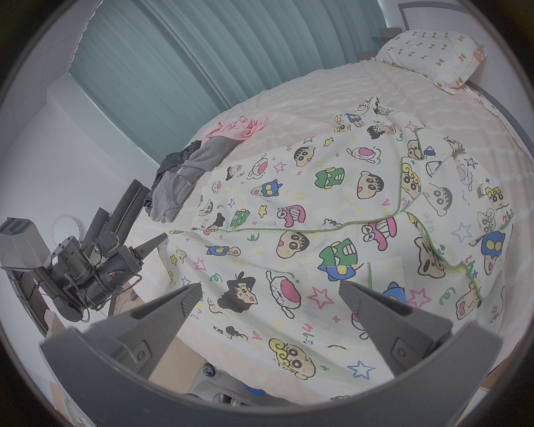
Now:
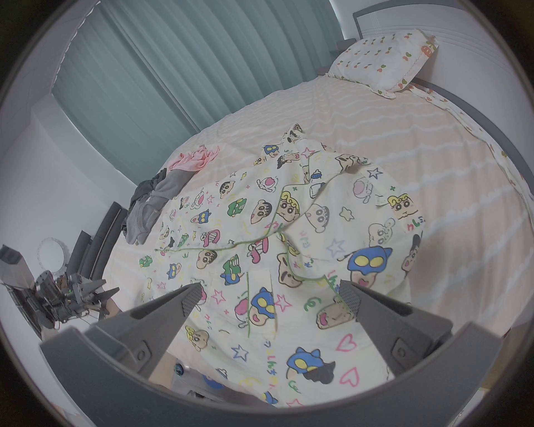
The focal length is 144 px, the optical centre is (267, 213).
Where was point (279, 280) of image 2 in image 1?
[420, 271]
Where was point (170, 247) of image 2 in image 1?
[219, 226]
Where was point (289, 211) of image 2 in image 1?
[413, 187]
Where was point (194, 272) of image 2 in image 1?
[271, 261]
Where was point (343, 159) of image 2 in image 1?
[451, 142]
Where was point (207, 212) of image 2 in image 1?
[274, 183]
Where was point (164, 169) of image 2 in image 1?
[196, 141]
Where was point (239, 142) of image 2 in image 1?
[297, 112]
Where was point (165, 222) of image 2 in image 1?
[206, 195]
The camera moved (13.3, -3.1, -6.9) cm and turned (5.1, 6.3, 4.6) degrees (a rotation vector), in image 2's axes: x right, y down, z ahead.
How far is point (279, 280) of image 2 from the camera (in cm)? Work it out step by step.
Same point in image 1: (420, 271)
Lens distortion: too large to triangulate
Estimated depth: about 17.6 cm
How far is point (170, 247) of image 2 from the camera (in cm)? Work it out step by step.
Same point in image 1: (219, 226)
Lens distortion: too large to triangulate
Estimated depth: about 33.7 cm
